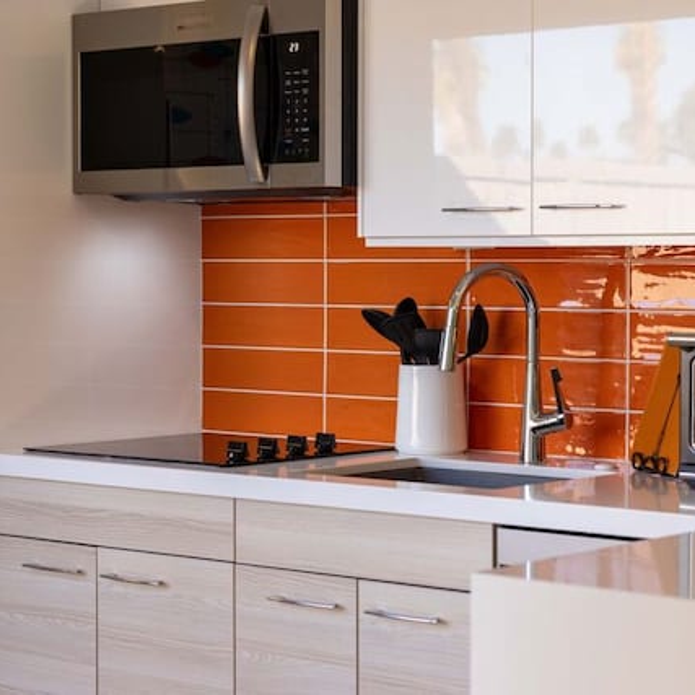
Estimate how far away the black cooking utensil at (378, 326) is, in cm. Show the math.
Endpoints: (361, 310), (391, 335)
Physical size: about 8.6 cm
Size in pixels = sqrt((391 - 361)^2 + (335 - 310)^2) = 39 px
Focal length: about 1710 px
Distance from the camera = focal length * physical size / size in pixels = 1710 * 8.6 / 39 = 377.1 cm
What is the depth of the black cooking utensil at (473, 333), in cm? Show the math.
Endpoints: (479, 304), (464, 361)
Physical size: about 12.7 cm
Size in pixels = sqrt((479 - 464)^2 + (361 - 304)^2) = 59 px
Distance from the camera = focal length * physical size / size in pixels = 1710 * 12.7 / 59 = 368.1 cm
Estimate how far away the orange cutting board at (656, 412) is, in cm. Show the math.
Endpoints: (666, 344), (652, 473)
Physical size: about 24.7 cm
Size in pixels = sqrt((666 - 652)^2 + (473 - 344)^2) = 130 px
Distance from the camera = focal length * physical size / size in pixels = 1710 * 24.7 / 130 = 324.9 cm
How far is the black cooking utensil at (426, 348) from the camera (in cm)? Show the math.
Endpoints: (427, 328), (427, 365)
Physical size: about 8.0 cm
Size in pixels = 365 - 328 = 37 px
Distance from the camera = focal length * physical size / size in pixels = 1710 * 8.0 / 37 = 369.7 cm
